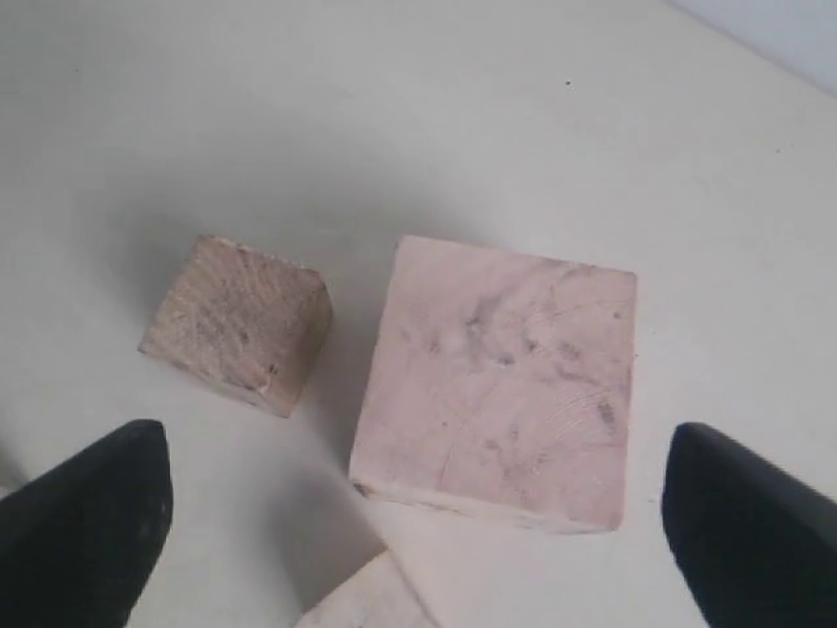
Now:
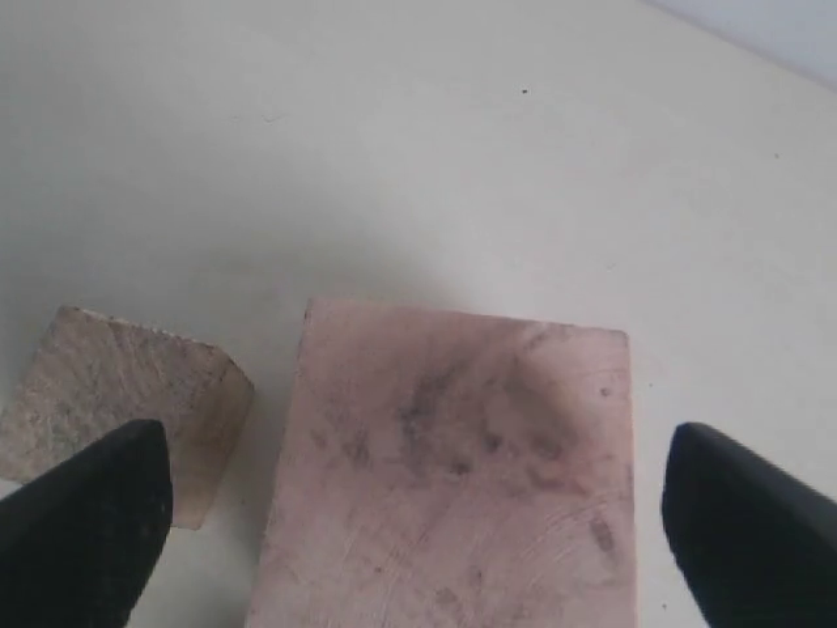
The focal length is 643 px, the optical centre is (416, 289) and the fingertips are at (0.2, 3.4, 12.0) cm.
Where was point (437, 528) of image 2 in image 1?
[487, 400]
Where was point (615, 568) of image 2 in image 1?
[613, 434]
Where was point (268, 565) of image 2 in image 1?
[368, 415]
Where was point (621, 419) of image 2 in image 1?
[627, 335]
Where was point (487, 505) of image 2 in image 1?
[524, 387]
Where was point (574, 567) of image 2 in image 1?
[584, 432]
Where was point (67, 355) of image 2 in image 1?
[206, 270]
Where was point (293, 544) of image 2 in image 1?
[385, 403]
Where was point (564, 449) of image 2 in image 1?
[582, 353]
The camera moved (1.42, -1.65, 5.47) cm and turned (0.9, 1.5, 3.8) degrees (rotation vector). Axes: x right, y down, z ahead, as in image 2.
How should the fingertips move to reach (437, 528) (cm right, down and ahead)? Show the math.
In image 1: (487, 400)
Lens distortion: small
Corrected for the turn = (487, 400) rotated by (-0.9, -1.5, -3.8) degrees = (478, 406)
Disparity in y = 406 − 528 = -122 px
Pixels from centre = 406 − 289 = 117 px
Depth = (focal length × move down − pixels from centre × move ahead) ÷ disparity = (643 × (-1.65) − 117 × 5.47) ÷ (-122) = (-1060.95 − 639.99) ÷ (-122) = -1700.94 ÷ (-122) = 13.9 cm
Right of the camera = (x − centre x) × depth ÷ focal length = (437 − 416) × 13.9 ÷ 643 = 0.5 cm
Down from the camera = (y − centre y) × depth ÷ focal length = (528 − 289) × 13.9 ÷ 643 = 5.2 cm
Offset = (right, down, depth) − fingertips = (0.5, 5.2, 13.9) − (0.2, 3.4, 12.0) = (0.3, 1.8, 1.9) cm
Between the fingers? no
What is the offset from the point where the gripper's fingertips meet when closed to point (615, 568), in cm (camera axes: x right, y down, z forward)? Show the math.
In image 1: (613, 434)
Lens distortion: small
Corrected for the turn = (613, 434) rotated by (-0.9, -1.5, -3.8) degrees = (605, 431)
Disparity in y = 431 − 568 = -137 px
Pixels from centre = 431 − 289 = 142 px
Depth = (focal length × move down − pixels from centre × move ahead) ÷ disparity = (643 × (-1.65) − 142 × 5.47) ÷ (-137) = (-1060.95 − 776.74) ÷ (-137) = -1837.69 ÷ (-137) = 13.4 cm
Right of the camera = (x − centre x) × depth ÷ focal length = (615 − 416) × 13.4 ÷ 643 = 4.1 cm
Down from the camera = (y − centre y) × depth ÷ focal length = (568 − 289) × 13.4 ÷ 643 = 5.8 cm
Offset = (right, down, depth) − fingertips = (4.1, 5.8, 13.4) − (0.2, 3.4, 12.0) = (3.9, 2.4, 1.4) cm
Between the fingers? no
